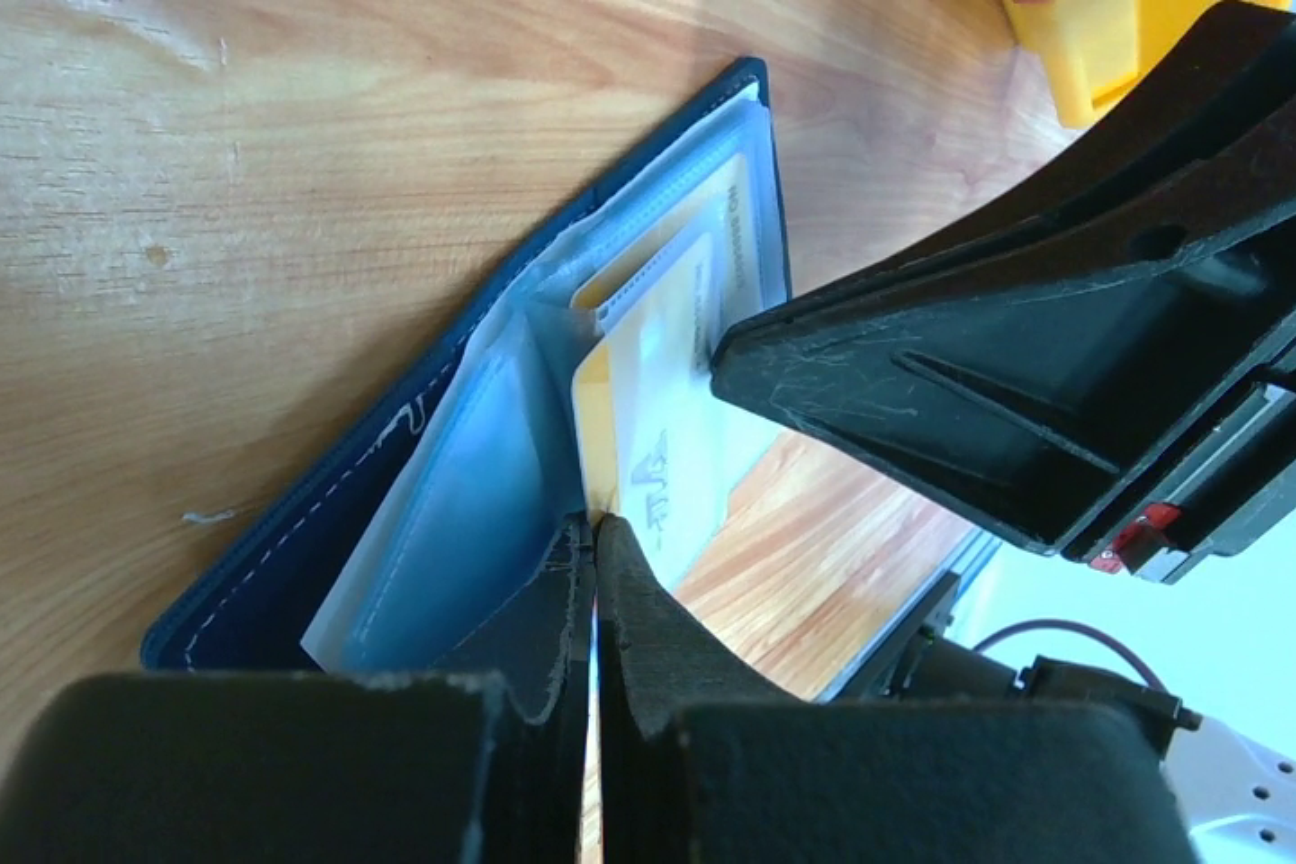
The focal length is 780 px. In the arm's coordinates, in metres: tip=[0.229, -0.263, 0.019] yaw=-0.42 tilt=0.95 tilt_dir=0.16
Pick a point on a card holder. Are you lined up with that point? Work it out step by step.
Card holder: pixel (234, 625)
Going straight down, the gripper lands at: (536, 504)
Offset right in the image ≈ -0.065 m
Offset up in the image ≈ 0.010 m, after correcting for the viewing angle (in raw pixels, the point is below the landing spot)
Image right, in the arm's axes = (cos(yaw), sin(yaw)) = (cos(-0.42), sin(-0.42)) = (0.913, -0.408)
Image up, in the arm's axes = (-sin(yaw), cos(yaw)) = (0.408, 0.913)
Move = offset right · image right + offset up · image up = -0.065 · (0.913, -0.408) + 0.010 · (0.408, 0.913) = (-0.055, 0.036) m
Goal = tip + move = (0.229, -0.263) + (-0.055, 0.036) = (0.174, -0.227) m
Length of the move = √((-0.055)² + 0.036²) = 0.066 m
Lined up (within 0.02 m)? 0.066 ≥ 0.02, so no
